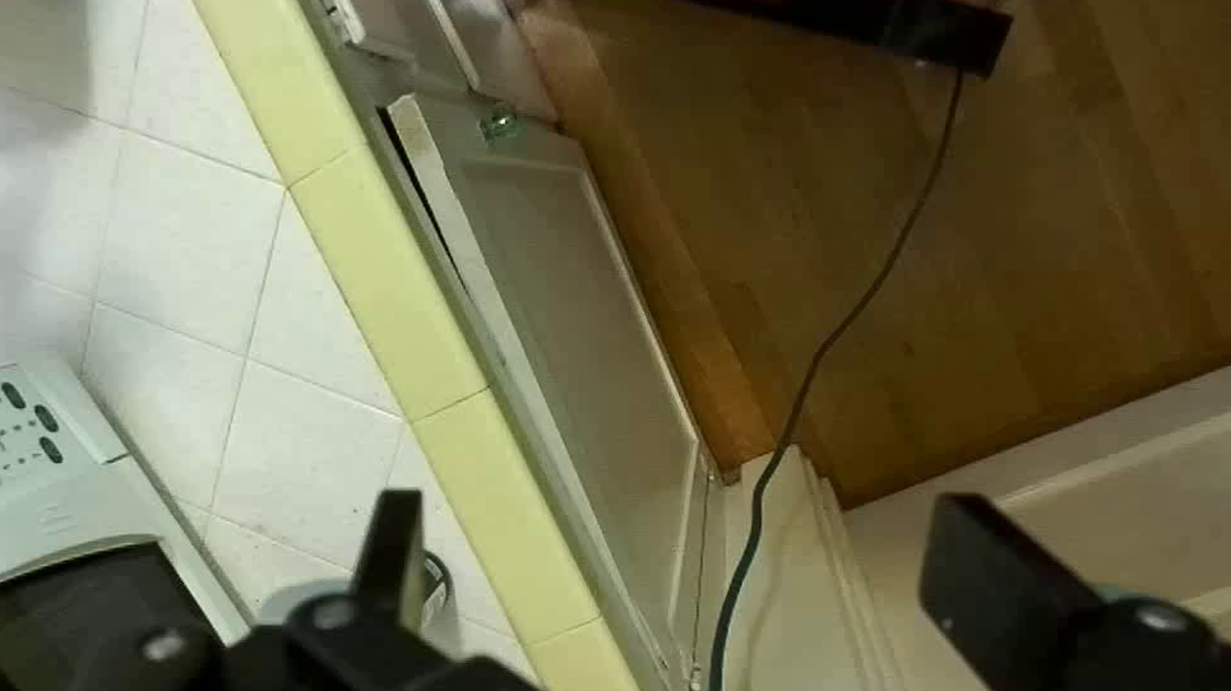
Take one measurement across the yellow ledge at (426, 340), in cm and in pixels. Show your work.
True size ≈ 5.3 cm
Edges: (381, 364), (458, 325)
Size in the image = √((458 − 381)² + (364 − 325)²) = 86 px
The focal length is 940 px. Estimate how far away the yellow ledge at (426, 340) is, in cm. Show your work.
Distance from the camera = focal length × true size / size in the image = 940 × 5.3 / 86 = 57.9 cm
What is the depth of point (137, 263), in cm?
59.0
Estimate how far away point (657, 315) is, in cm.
139.6
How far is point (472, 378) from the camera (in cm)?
55.6
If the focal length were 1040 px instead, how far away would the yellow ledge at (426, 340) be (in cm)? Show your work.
Distance from the camera = focal length × true size / size in the image = 1040 × 5.3 / 86 = 64.1 cm
